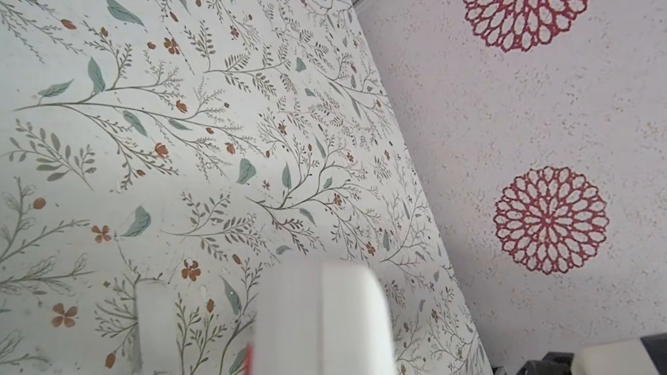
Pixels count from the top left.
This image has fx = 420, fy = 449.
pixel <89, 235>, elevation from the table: 0 millimeters.
